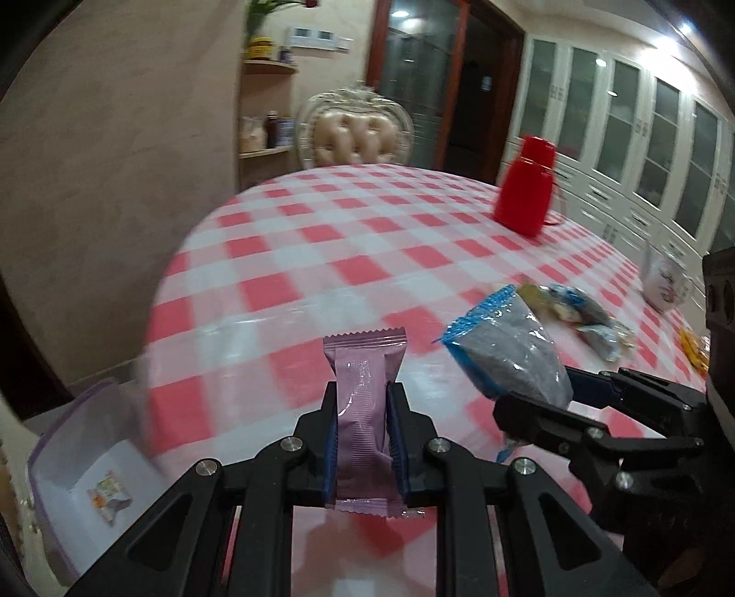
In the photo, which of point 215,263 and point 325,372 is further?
point 215,263

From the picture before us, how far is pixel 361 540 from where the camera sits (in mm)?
120

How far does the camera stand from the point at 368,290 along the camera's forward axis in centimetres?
30.1

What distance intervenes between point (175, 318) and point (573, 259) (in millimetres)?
739

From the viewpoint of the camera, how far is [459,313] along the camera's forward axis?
29.0 cm

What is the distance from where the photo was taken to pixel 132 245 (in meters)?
0.691

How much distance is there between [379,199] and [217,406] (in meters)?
0.510

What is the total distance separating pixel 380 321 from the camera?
0.265 m

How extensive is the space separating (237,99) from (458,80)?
1673 millimetres

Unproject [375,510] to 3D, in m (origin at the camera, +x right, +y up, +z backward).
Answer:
(0.005, -0.076, -0.090)

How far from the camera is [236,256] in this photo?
32.8cm

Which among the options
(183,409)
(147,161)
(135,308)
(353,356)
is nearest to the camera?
(353,356)

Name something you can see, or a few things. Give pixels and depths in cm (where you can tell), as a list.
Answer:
- padded chair (356, 133): 106.3 cm
- pink snack packet (364, 413): 10.6 cm
- table (322, 257): 34.4 cm
- red thermos (526, 193): 50.2 cm
- white teapot (664, 280)

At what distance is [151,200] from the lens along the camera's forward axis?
0.662 metres

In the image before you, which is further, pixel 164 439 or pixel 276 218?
pixel 276 218

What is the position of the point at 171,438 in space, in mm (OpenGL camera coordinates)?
(-129, -84, -145)

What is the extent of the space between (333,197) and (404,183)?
27.2 cm

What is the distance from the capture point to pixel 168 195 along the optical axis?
69.1 centimetres
